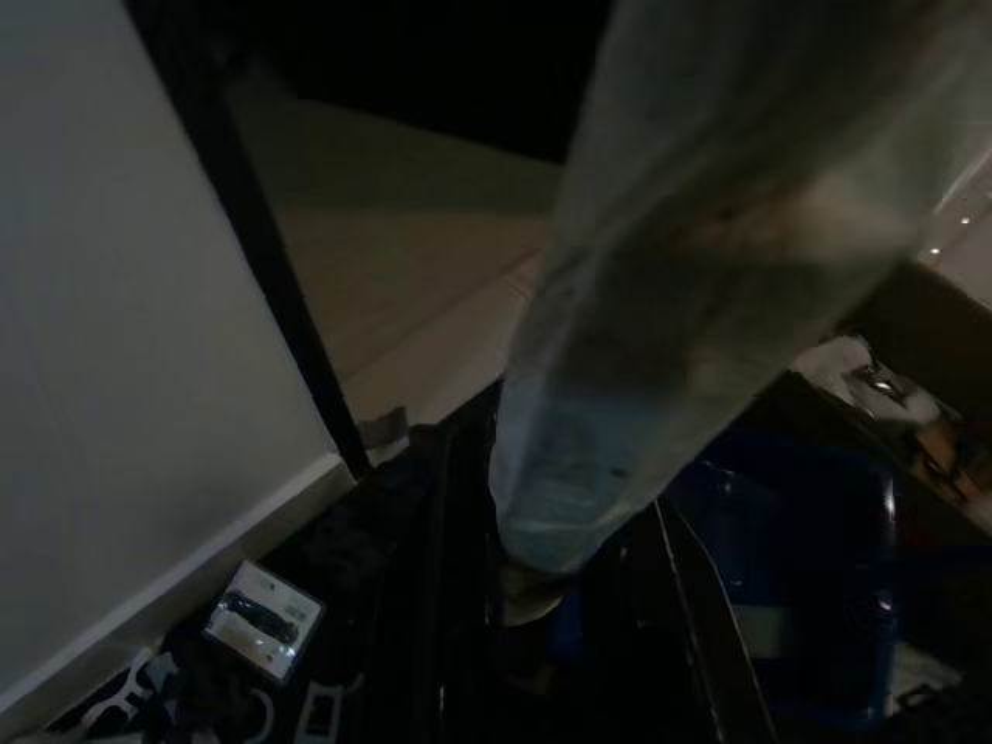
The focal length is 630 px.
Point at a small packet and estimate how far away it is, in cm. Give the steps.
Pixel: (264, 619)
Endpoints: (221, 595), (304, 645)
Apparent span = sqrt((304 - 221)**2 + (645 - 595)**2) = 97 px
Real span ~ 10.0 cm
Distance from the camera = focal length * real span / apparent span = 630 * 10.0 / 97 = 64.9 cm
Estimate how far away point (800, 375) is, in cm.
67.2
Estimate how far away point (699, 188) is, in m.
0.043
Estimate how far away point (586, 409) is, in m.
0.057
